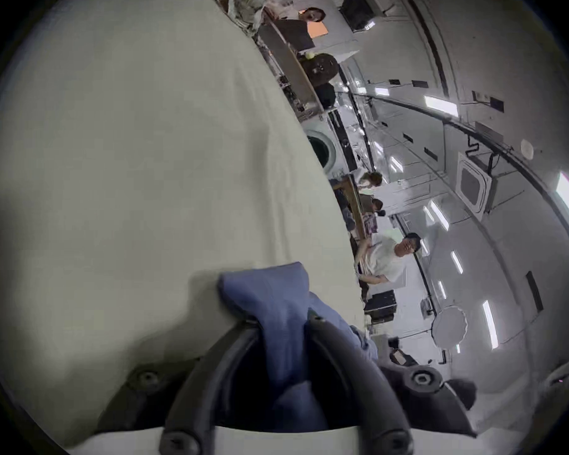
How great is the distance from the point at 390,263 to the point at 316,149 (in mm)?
1292

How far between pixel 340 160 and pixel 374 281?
120.6 centimetres

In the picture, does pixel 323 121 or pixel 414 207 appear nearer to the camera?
pixel 323 121

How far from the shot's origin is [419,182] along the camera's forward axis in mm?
5558

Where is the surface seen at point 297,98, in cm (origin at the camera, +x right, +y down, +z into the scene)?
(10.8, -103.6, 118.4)

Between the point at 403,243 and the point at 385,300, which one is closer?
the point at 403,243

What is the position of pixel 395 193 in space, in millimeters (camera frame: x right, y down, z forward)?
(4326, -1352, 5983)

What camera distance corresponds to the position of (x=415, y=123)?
5.332 metres

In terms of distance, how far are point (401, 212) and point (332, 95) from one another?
23.418 feet

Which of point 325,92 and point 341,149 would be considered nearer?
point 325,92

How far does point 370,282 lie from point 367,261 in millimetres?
222

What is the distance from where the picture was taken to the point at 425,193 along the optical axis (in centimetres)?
568.2

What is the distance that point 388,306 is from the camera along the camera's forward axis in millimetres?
4948

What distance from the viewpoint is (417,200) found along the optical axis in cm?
595.4

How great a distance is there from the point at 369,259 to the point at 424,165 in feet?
22.708

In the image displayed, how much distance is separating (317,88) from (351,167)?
2.420 feet

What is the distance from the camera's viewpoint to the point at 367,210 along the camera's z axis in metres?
2.199

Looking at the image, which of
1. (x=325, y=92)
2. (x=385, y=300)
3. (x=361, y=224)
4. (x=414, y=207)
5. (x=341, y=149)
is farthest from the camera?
(x=414, y=207)

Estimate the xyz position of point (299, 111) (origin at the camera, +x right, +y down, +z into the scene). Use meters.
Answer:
(0.127, -0.981, 1.298)

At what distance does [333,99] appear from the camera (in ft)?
3.785

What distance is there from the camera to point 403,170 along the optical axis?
6256mm

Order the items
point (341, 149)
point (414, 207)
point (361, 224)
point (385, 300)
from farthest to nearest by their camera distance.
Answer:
1. point (414, 207)
2. point (385, 300)
3. point (361, 224)
4. point (341, 149)

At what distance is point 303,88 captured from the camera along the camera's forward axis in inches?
40.77
